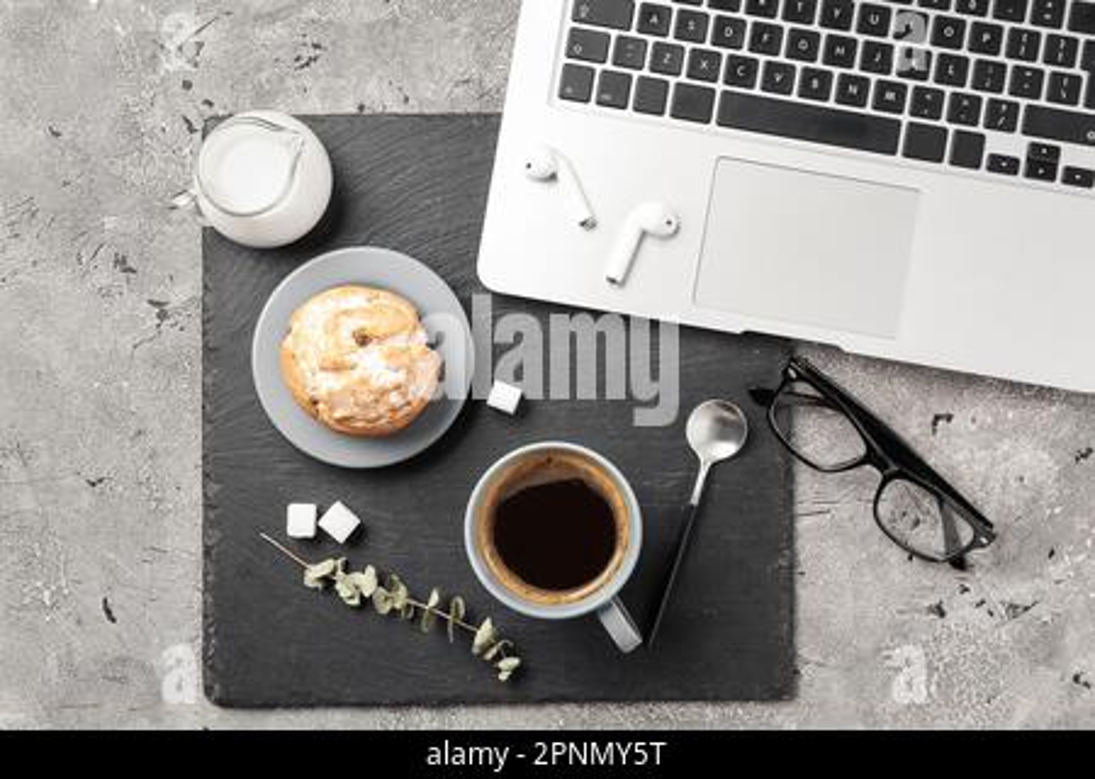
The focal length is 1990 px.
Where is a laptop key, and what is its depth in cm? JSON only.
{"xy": [809, 122], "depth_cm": 99.3}
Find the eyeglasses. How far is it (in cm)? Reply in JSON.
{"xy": [882, 451], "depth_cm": 101.8}
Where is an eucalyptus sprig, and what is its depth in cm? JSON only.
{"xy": [407, 607], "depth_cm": 102.2}
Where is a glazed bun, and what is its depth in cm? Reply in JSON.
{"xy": [361, 361], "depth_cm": 97.2}
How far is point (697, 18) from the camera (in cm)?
99.2
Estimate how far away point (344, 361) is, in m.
0.973
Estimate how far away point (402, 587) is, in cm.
101.9
